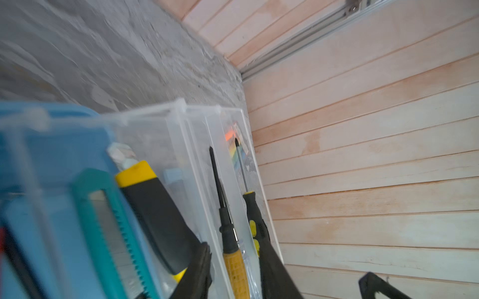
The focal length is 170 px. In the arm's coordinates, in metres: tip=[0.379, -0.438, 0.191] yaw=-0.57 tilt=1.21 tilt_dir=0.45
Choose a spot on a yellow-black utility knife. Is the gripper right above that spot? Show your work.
Yellow-black utility knife: at (155, 214)
Going straight down, the gripper lands at: (143, 249)
Error right in the picture ≈ 0.000 m
Error up in the picture ≈ 0.025 m
Picture right, in the arm's axes = (cos(yaw), sin(yaw)) = (cos(-0.57), sin(-0.57)) = (0.842, -0.540)
Picture up, in the arm's axes = (-sin(yaw), cos(yaw)) = (0.540, 0.842)
Move = error right * picture right + error up * picture up = 0.000 * (0.842, -0.540) + 0.025 * (0.540, 0.842) = (0.014, 0.021) m
Target = tip + move = (0.379, -0.438) + (0.014, 0.021) = (0.393, -0.417) m
Length of the move = sqrt(0.014^2 + 0.021^2) = 0.025 m
Lined up (within 0.02 m)? 0.025 >= 0.02, so no
